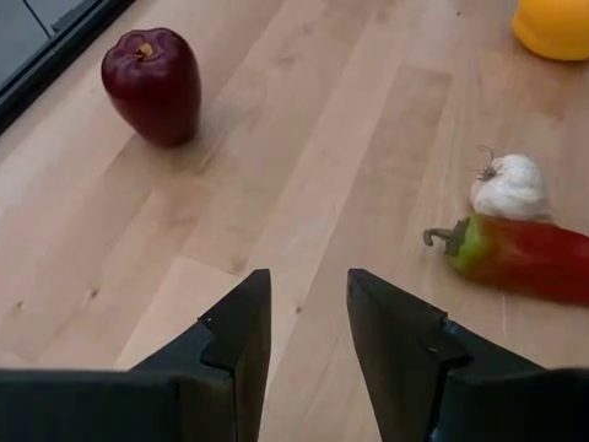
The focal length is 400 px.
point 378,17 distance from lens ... 41.2 cm
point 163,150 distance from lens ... 32.4 cm
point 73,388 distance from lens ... 3.3 cm
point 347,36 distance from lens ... 39.8 cm
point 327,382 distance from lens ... 23.4 cm
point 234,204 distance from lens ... 29.7 cm
